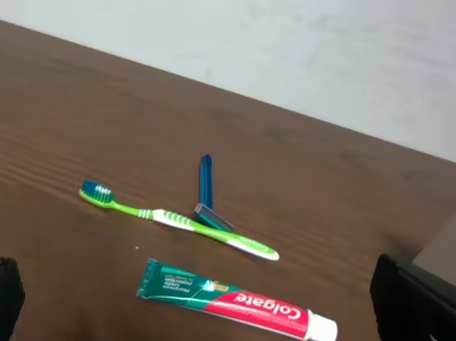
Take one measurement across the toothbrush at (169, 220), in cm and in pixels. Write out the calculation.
True span ≈ 18.5 cm
Endpoints: (82, 188), (277, 260)
Span in the image = √((277 - 82)² + (260 - 188)²) = 208 px
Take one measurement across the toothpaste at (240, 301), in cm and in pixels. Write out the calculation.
True span ≈ 2.2 cm
Endpoints: (235, 320), (244, 290)
Span in the image = √((244 - 235)² + (320 - 290)²) = 31 px
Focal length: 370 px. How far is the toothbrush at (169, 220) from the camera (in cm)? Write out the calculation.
Depth = focal length × true span / span in the image = 370 × 18.5 / 208 = 32.9 cm
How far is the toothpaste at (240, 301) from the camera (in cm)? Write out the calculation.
Depth = focal length × true span / span in the image = 370 × 2.2 / 31 = 26.3 cm
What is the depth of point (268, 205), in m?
0.39
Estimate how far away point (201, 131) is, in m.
0.49
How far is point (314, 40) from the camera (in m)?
0.55
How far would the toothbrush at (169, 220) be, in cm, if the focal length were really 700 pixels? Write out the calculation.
Depth = focal length × true span / span in the image = 700 × 18.5 / 208 = 62.3 cm
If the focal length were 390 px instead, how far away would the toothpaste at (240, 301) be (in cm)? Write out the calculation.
Depth = focal length × true span / span in the image = 390 × 2.2 / 31 = 27.7 cm
